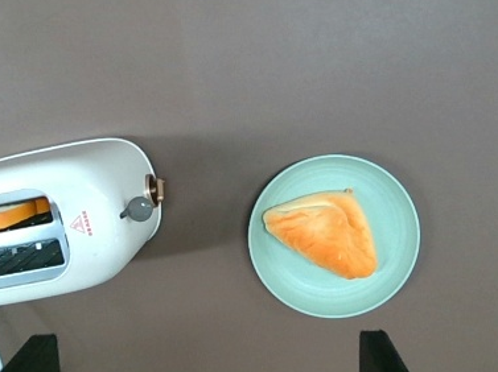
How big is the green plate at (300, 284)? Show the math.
Actual size ≈ 20.0 cm
Opposite edges: (249, 236), (419, 236)
Size in pixels = 419 - 249 = 170 px
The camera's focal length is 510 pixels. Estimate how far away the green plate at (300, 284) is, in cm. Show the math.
Depth = focal length · actual size / size in pixels = 510 · 20.0 / 170 = 60.0 cm
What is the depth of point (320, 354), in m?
0.645
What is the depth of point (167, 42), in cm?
59.5
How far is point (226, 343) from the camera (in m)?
0.651
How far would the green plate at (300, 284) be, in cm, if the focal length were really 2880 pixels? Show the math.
Depth = focal length · actual size / size in pixels = 2880 · 20.0 / 170 = 338.8 cm
